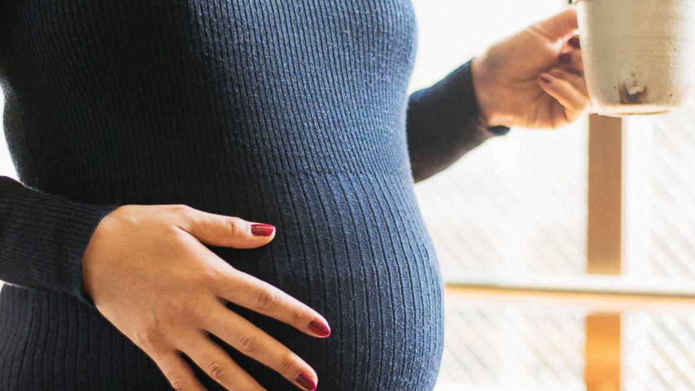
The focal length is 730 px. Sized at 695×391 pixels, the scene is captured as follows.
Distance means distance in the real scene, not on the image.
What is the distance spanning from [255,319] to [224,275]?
0.19 feet

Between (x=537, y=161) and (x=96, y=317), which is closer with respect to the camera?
(x=96, y=317)

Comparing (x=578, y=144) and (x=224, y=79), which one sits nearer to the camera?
(x=224, y=79)

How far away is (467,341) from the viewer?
3.68 metres

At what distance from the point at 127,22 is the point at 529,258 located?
3.21 metres

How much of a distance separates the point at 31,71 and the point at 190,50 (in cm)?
13

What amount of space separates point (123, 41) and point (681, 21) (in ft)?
1.47

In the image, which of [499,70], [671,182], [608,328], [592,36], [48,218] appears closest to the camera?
[48,218]

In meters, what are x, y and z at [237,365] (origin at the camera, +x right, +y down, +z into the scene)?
(-0.07, 0.11, 0.46)

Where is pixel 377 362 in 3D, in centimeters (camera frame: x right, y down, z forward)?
(2, 12, 52)

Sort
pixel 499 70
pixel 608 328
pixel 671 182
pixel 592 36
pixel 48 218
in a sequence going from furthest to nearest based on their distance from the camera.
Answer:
pixel 671 182 → pixel 608 328 → pixel 499 70 → pixel 592 36 → pixel 48 218

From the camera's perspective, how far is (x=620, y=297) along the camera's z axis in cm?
103

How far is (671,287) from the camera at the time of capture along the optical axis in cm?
100

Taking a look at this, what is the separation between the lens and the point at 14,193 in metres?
0.49

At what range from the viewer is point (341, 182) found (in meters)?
0.54

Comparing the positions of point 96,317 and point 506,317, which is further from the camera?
point 506,317

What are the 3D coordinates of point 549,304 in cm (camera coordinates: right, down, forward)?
(29, 16, 106)

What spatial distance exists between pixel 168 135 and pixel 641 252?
50.5 inches

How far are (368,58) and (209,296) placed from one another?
26cm

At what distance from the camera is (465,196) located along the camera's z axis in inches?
139

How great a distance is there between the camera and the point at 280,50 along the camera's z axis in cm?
54

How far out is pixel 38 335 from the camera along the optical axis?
0.52m

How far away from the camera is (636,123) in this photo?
123cm
